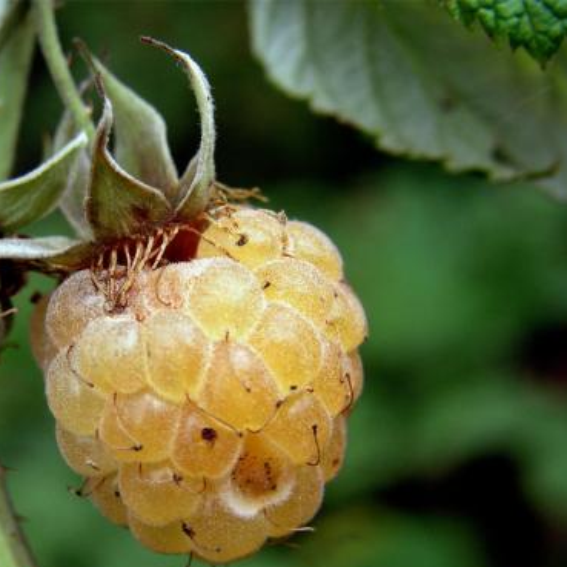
How far should the jaws open to grab the yellow raspberry at (x=205, y=378)?
Answer: 0.019 metres
which is deeper the raspberry stem at (x=5, y=106) or the yellow raspberry at (x=205, y=378)
Options: the raspberry stem | the yellow raspberry
Answer: the raspberry stem
Q: distance between the raspberry stem at (x=5, y=106) and the yellow raspberry at (x=205, y=378)?
Options: 0.030 metres | 0.018 metres
Answer: 0.030 metres
